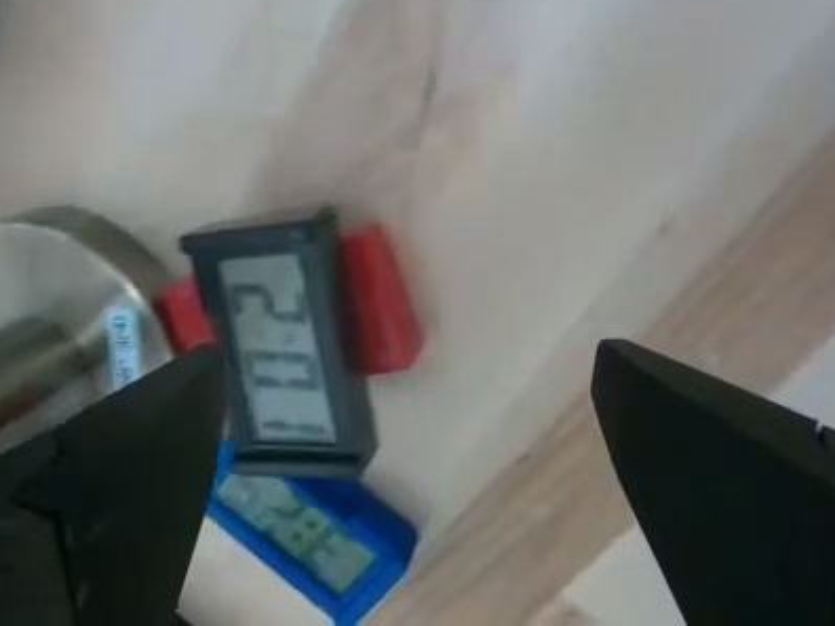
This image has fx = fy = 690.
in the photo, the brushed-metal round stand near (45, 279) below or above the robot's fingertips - above
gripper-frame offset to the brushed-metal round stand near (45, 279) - left: 4.1 inches, down: 0.8 inches and forward: 3.6 inches
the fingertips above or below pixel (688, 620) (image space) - above
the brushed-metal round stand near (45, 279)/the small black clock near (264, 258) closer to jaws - the small black clock
